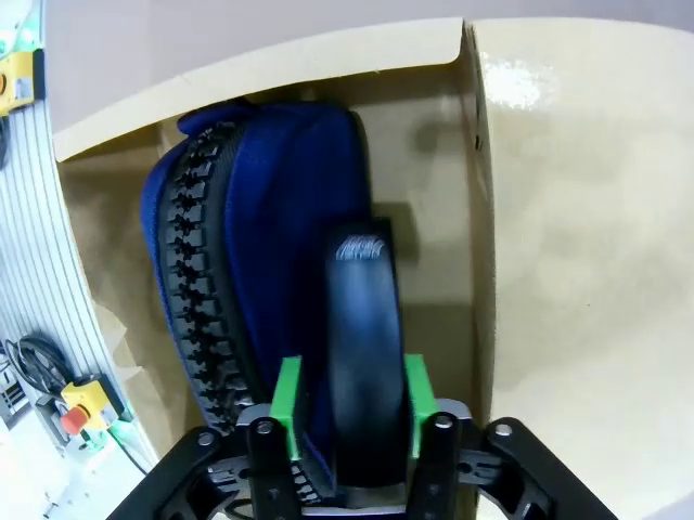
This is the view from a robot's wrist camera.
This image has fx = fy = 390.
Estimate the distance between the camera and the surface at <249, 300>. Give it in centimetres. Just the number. 13.1
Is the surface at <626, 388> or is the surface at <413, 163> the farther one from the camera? surface at <413, 163>
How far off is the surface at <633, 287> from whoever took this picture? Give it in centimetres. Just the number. 10.9
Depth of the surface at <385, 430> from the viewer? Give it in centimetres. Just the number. 12.4
